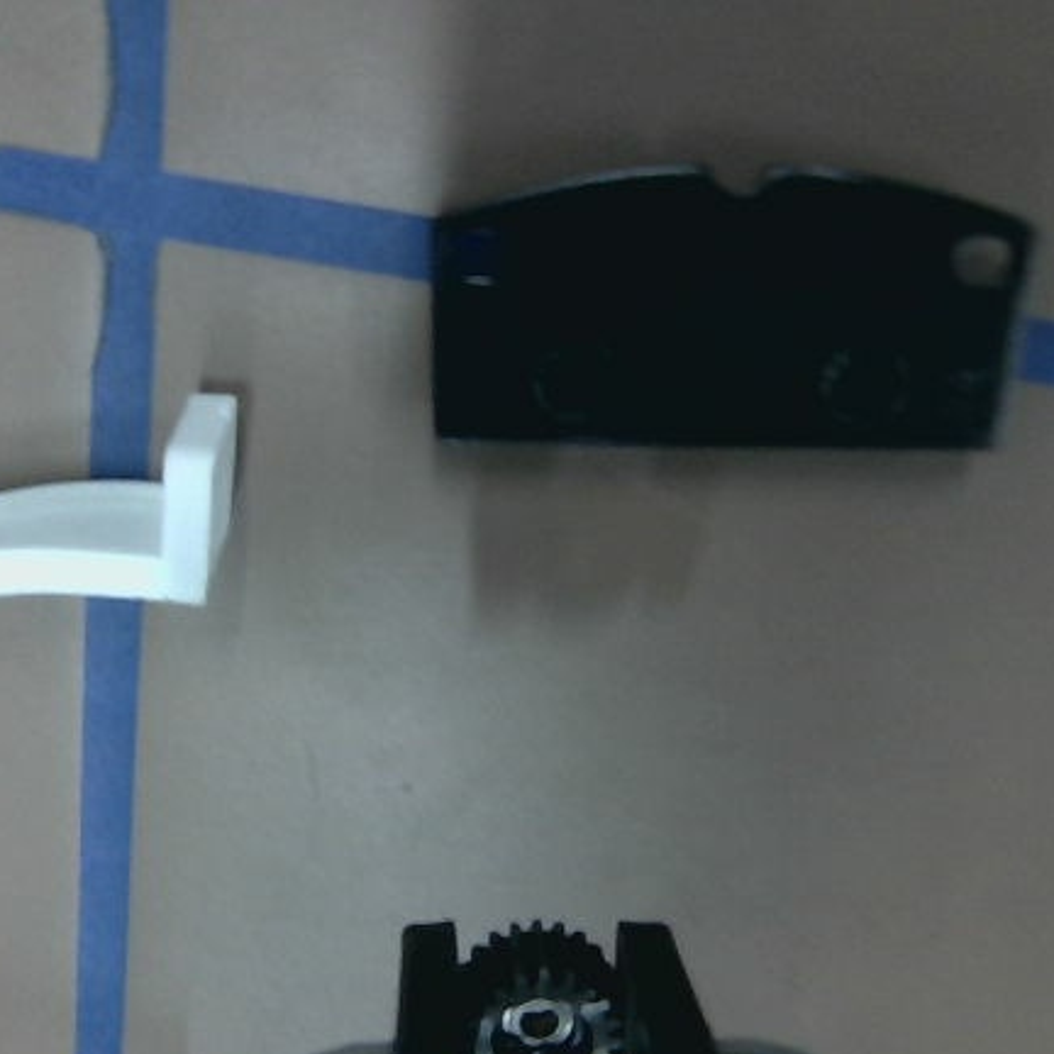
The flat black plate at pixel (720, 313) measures 4cm across.
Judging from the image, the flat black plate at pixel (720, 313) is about 9cm long.
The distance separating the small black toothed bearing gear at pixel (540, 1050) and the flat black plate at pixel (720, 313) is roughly 11cm.
